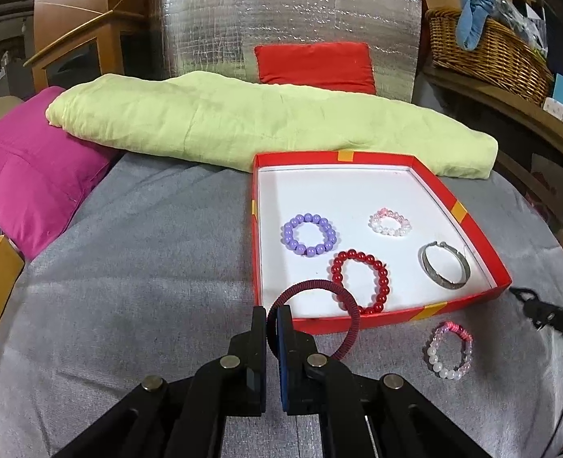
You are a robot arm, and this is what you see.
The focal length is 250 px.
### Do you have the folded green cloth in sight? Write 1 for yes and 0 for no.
1

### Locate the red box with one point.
column 466, row 218

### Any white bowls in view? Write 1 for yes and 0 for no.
0

